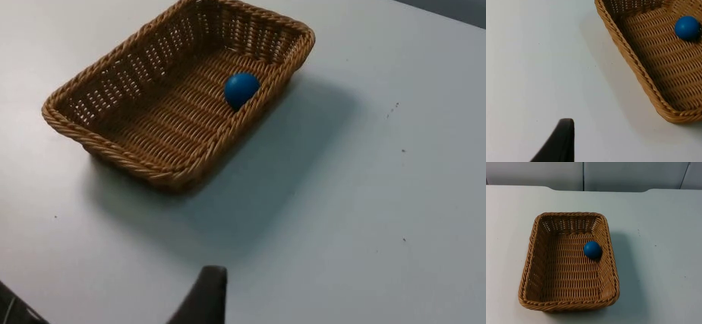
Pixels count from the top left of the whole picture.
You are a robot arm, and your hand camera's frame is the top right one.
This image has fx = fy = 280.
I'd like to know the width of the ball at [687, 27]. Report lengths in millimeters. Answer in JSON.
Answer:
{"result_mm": 49}
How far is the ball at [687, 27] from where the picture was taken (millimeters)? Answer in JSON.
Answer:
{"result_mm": 504}
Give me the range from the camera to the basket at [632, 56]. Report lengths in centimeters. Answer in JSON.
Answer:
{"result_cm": 43.4}
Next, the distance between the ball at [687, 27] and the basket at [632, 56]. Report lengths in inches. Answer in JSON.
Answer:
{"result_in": 5.6}
